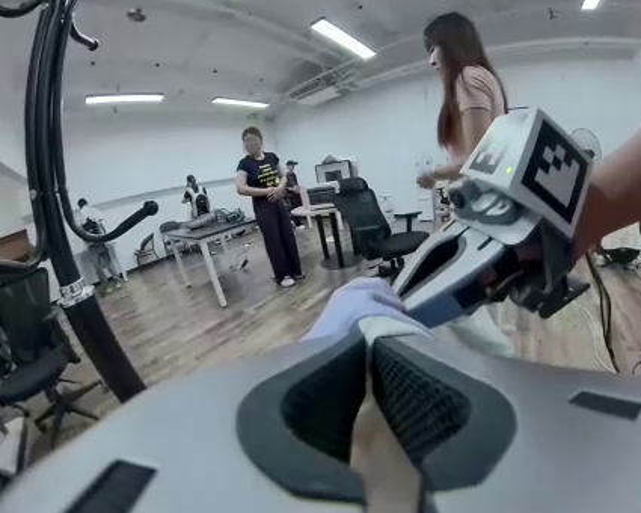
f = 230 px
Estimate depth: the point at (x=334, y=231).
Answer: Depth: 2563 mm.
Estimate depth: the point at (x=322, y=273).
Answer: Depth: 2623 mm.
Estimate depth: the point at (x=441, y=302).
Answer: Depth: 136 mm.
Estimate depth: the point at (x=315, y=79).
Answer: Depth: 3394 mm.
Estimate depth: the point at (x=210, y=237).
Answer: Depth: 2097 mm.
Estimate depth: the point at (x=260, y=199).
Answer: Depth: 2258 mm.
